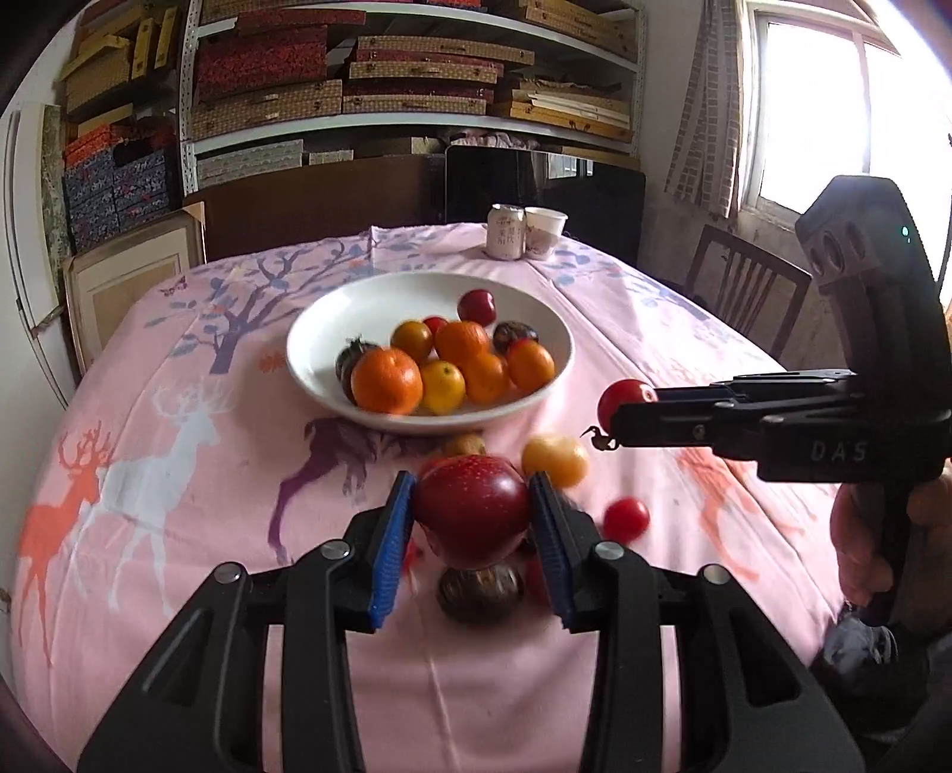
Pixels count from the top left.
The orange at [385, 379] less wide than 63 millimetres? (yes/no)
Yes.
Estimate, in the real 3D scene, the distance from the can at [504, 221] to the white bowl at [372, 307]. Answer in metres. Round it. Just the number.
0.30
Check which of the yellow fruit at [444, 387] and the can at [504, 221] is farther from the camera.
can
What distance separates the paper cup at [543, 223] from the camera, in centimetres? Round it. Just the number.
56
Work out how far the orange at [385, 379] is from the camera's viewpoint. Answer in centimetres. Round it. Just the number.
22
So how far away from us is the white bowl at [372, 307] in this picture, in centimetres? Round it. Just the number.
38
